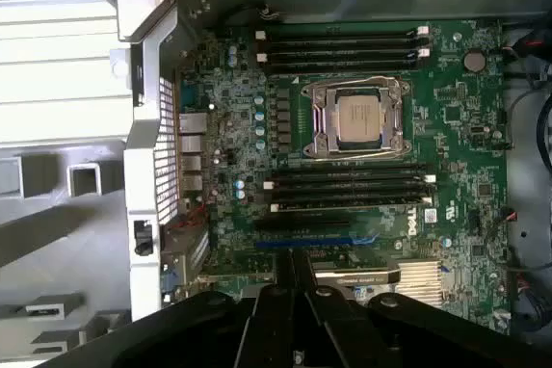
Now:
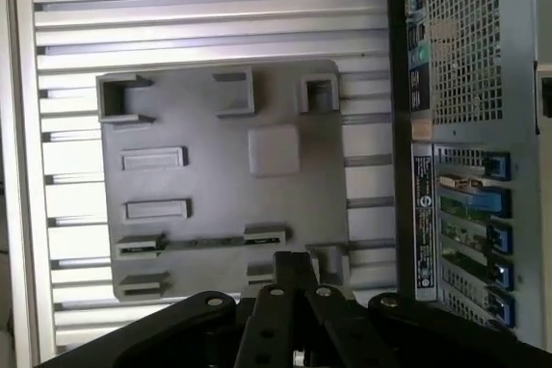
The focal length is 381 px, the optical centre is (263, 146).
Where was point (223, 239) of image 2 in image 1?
[19, 306]
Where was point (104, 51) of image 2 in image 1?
out of view
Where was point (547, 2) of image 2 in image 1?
[135, 154]
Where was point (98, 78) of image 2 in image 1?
out of view
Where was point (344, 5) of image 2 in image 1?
hidden
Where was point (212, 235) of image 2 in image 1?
[9, 302]
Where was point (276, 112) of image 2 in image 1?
[66, 190]
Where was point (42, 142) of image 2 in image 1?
out of view
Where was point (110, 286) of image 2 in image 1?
out of view
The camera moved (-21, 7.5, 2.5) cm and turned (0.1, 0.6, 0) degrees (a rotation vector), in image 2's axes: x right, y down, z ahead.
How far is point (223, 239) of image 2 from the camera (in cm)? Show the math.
Same point in image 1: (19, 306)
Lens distortion: small
With the camera's turn undone = (19, 306) rotated by (-0.1, -0.6, 0) degrees = (13, 308)
Parallax in x = 13 - 223 = -210 px
Pixels from centre = 13 - 263 = -250 px
Depth = (focal length * move right - pixels from centre * move ahead) / parallax = (381 * (-21) - (-250) * 2.5) / (-210) = (-8001 - (-625)) / (-210) = -7376 / (-210) = 35.1 cm
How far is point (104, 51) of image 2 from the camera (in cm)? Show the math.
Same point in image 1: out of view, so can't triangulate
Depth by eye ~ 35.0 cm
